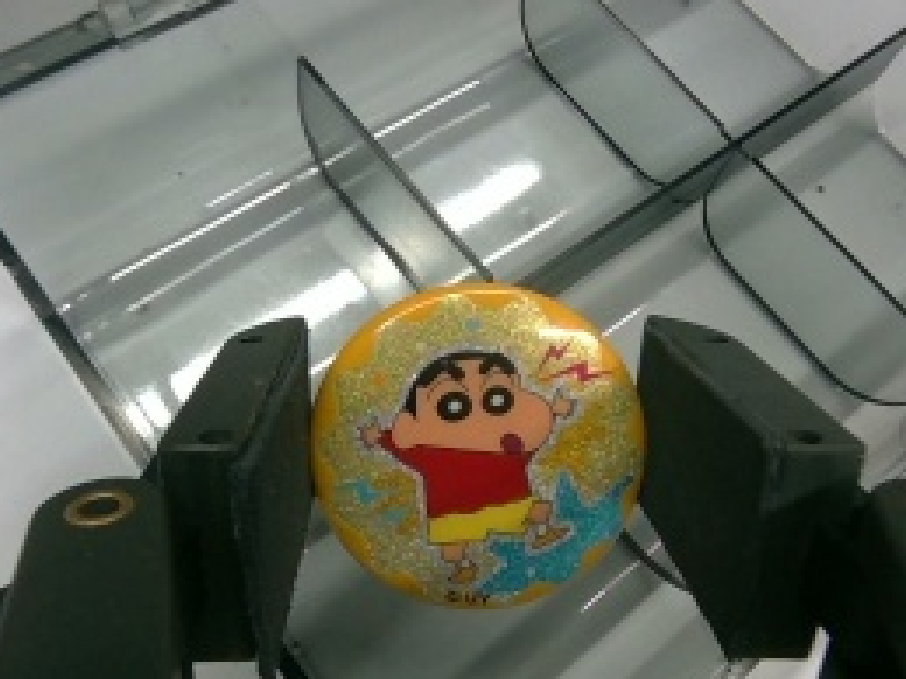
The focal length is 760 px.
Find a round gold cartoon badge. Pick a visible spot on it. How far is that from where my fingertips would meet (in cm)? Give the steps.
Where the fingertips would meet: at (487, 426), depth ~ 11.2 cm
Round gold cartoon badge: at (477, 435), depth ~ 8.9 cm
Ahead = object depth - fingertip depth = 8.9 - 11.2 = -2.3 cm
Right of the fingertips ~ -0.3 cm
Down from the fingertips ~ 0.1 cm
Straight-line distance = sqrt(ahead**2 + right**2 + down**2) = sqrt((-2.3)**2 + (-0.3)**2 + 0.1**2) = 2.3 cm
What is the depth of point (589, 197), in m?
0.164
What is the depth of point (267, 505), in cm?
7.5
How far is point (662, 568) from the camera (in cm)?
13.8
